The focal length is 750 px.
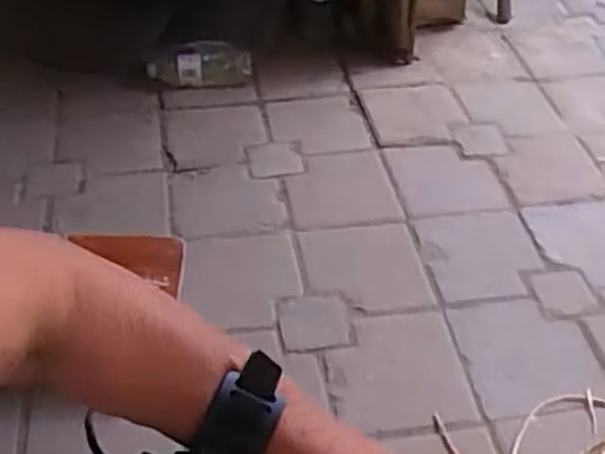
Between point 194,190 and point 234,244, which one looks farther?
point 194,190

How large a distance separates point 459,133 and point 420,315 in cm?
49.3

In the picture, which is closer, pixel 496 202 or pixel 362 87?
pixel 496 202

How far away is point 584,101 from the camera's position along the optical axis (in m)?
1.605

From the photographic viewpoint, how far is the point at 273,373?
0.417 metres

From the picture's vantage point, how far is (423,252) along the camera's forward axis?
1249mm

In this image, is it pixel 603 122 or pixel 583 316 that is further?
pixel 603 122

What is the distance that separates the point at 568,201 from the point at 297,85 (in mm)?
637

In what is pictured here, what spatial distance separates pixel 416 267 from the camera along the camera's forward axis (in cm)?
122.5

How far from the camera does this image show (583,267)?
4.043ft

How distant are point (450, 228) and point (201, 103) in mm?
620

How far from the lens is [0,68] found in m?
1.662

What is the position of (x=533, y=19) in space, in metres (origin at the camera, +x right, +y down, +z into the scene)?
(0.579, -0.522, 1.867)

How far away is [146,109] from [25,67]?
31.8 centimetres

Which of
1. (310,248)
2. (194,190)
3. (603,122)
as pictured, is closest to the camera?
(310,248)

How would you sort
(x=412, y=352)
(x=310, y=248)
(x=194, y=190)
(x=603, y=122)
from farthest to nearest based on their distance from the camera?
1. (x=603, y=122)
2. (x=194, y=190)
3. (x=310, y=248)
4. (x=412, y=352)

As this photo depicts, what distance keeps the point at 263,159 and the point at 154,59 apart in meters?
0.399

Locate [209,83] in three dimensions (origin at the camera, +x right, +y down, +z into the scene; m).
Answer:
(-0.201, -0.310, 1.626)

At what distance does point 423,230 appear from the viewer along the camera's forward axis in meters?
1.289

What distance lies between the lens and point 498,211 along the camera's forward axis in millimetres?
1327

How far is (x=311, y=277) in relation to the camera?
1209mm

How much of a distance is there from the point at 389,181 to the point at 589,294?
41.1 cm

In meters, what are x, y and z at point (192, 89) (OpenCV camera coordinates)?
(-0.235, -0.293, 1.613)
